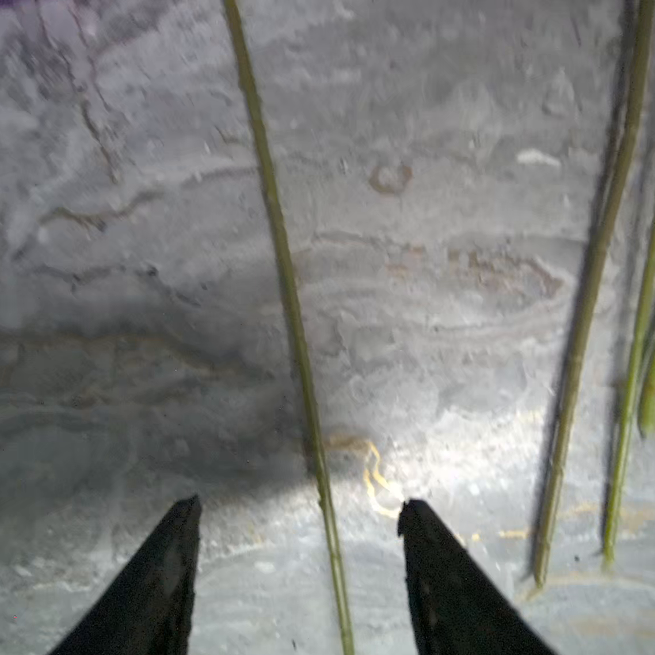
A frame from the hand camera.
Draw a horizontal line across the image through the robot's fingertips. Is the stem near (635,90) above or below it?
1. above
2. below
1
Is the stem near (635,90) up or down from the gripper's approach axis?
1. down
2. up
2
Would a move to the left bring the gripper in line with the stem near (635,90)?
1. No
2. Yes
1
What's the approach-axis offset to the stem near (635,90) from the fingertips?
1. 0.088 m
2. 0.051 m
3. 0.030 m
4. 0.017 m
1
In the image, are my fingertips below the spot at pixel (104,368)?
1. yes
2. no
1
